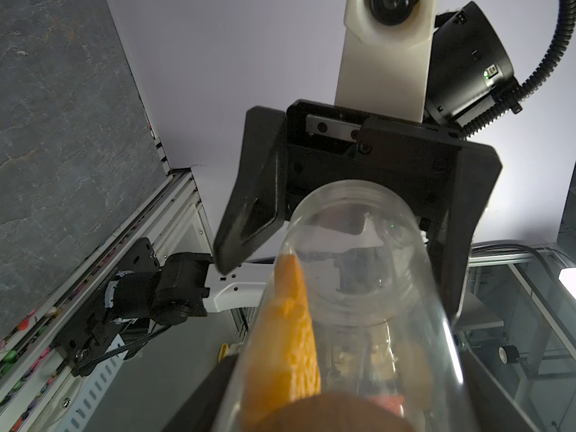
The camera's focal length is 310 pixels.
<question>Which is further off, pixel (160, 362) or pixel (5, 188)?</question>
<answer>pixel (160, 362)</answer>
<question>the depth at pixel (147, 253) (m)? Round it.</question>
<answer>0.57</answer>
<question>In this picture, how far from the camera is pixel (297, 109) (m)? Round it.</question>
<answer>0.15</answer>
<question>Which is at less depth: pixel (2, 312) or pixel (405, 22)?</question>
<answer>pixel (405, 22)</answer>
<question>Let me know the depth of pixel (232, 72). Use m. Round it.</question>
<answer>0.61</answer>
